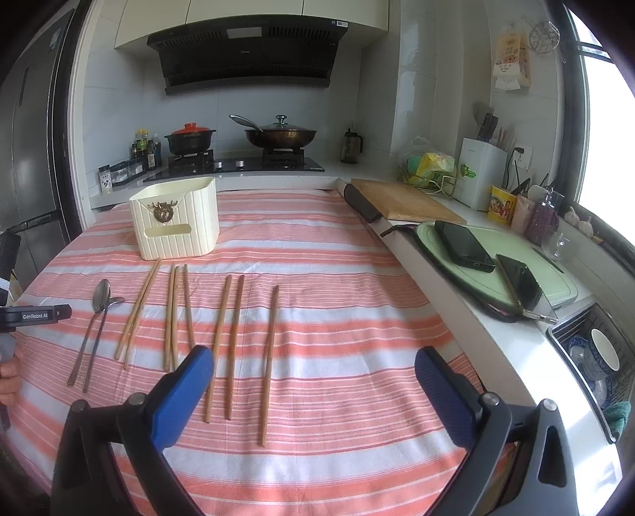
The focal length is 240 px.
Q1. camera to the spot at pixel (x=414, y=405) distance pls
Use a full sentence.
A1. In camera coordinates, the spot at pixel (x=414, y=405) has a depth of 20.7 centimeters.

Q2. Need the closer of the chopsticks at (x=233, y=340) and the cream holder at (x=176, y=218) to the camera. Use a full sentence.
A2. Between the chopsticks at (x=233, y=340) and the cream holder at (x=176, y=218), the one closer to the camera is the chopsticks.

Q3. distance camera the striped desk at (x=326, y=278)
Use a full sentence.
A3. Along the camera's viewing axis, the striped desk at (x=326, y=278) is 39.0 centimeters out.

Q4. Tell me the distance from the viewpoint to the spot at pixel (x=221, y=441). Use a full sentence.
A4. The image puts the spot at pixel (x=221, y=441) at a depth of 16.7 centimeters.

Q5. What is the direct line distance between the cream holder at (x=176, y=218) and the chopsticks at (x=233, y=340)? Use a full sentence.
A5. Measured in 3D, the distance from the cream holder at (x=176, y=218) to the chopsticks at (x=233, y=340) is 25.1 centimeters.

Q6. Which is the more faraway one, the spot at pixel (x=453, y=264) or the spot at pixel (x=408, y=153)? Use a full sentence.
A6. Given the spot at pixel (x=453, y=264) and the spot at pixel (x=408, y=153), the farther one from the lens is the spot at pixel (x=408, y=153).

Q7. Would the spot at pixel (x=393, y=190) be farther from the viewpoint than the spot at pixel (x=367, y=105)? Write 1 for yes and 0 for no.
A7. 0

